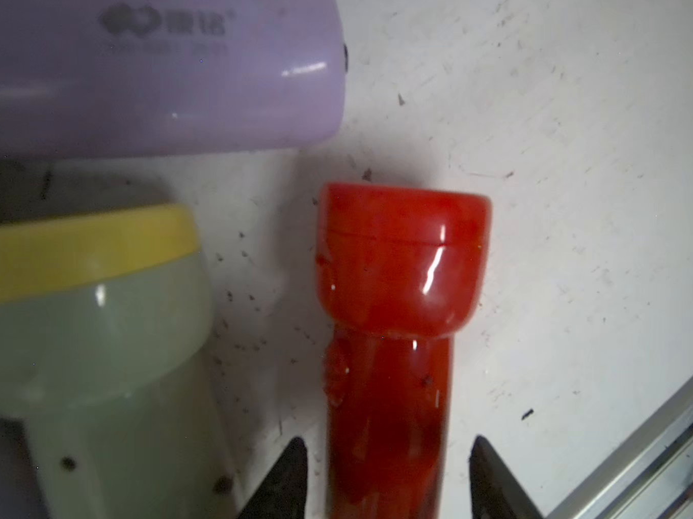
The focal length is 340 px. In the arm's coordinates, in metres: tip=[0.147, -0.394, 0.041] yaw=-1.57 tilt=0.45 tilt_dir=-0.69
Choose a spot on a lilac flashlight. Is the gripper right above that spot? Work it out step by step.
Lilac flashlight: pixel (122, 59)
Spot straight below the gripper: (386, 451)
Gap right in the image ≈ -0.051 m
Gap up in the image ≈ 0.087 m
Image right, in the arm's axes = (cos(yaw), sin(yaw)) = (cos(-1.57), sin(-1.57)) = (0.001, -1.000)
Image up, in the arm's axes = (-sin(yaw), cos(yaw)) = (1.000, 0.001)
Move = gap right × image right + gap up × image up = -0.051 × (0.001, -1.000) + 0.087 × (1.000, 0.001) = (0.087, 0.051) m
Goal = tip + move = (0.147, -0.394) + (0.087, 0.051) = (0.234, -0.343) m
Distance to move = √(0.087² + 0.051²) = 0.101 m
Lined up (within 0.02 m)? 0.101 ≥ 0.02, so no
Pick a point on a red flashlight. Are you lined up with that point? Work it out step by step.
Red flashlight: pixel (402, 275)
Spot straight below the gripper: (386, 451)
Gap right in the image ≈ -0.002 m
Gap up in the image ≈ 0.049 m
Image right, in the arm's axes = (cos(yaw), sin(yaw)) = (cos(-1.57), sin(-1.57)) = (0.001, -1.000)
Image up, in the arm's axes = (-sin(yaw), cos(yaw)) = (1.000, 0.001)
Move = gap right × image right + gap up × image up = -0.002 × (0.001, -1.000) + 0.049 × (1.000, 0.001) = (0.049, 0.002) m
Goal = tip + move = (0.147, -0.394) + (0.049, 0.002) = (0.196, -0.392) m
Distance to move = √(0.049² + 0.002²) = 0.049 m
Lined up (within 0.02 m)? 0.049 ≥ 0.02, so no
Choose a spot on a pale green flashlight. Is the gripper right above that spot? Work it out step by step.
Pale green flashlight: pixel (73, 339)
Spot straight below the gripper: (386, 451)
Gap right in the image ≈ -0.061 m
Gap up in the image ≈ 0.041 m
Image right, in the arm's axes = (cos(yaw), sin(yaw)) = (cos(-1.57), sin(-1.57)) = (0.001, -1.000)
Image up, in the arm's axes = (-sin(yaw), cos(yaw)) = (1.000, 0.001)
Move = gap right × image right + gap up × image up = -0.061 × (0.001, -1.000) + 0.041 × (1.000, 0.001) = (0.041, 0.061) m
Goal = tip + move = (0.147, -0.394) + (0.041, 0.061) = (0.188, -0.333) m
Distance to move = √(0.041² + 0.061²) = 0.073 m
Lined up (within 0.02 m)? 0.073 ≥ 0.02, so no
